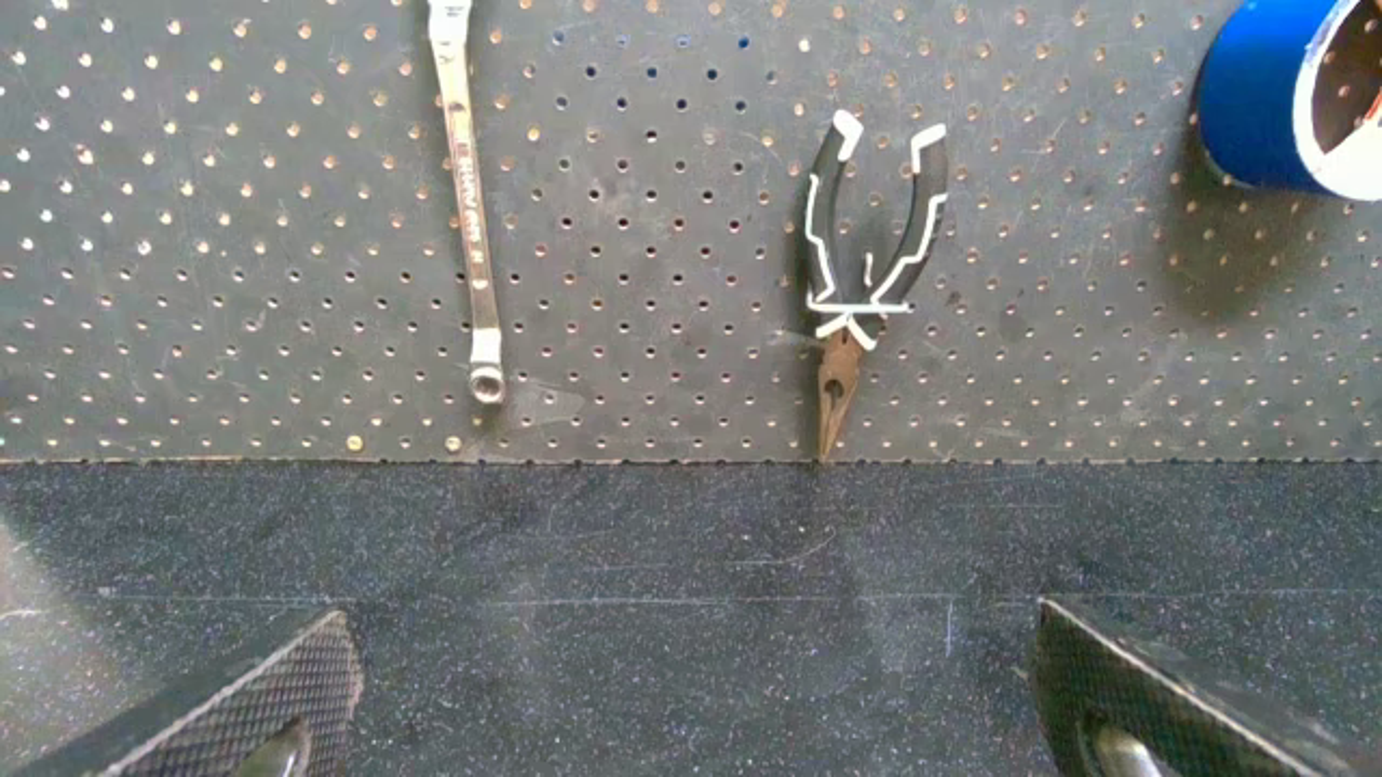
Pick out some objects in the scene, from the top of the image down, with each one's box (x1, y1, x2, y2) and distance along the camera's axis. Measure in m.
1. metal wrench: [428, 0, 505, 404], 0.271 m
2. black and white pliers: [805, 110, 948, 460], 0.345 m

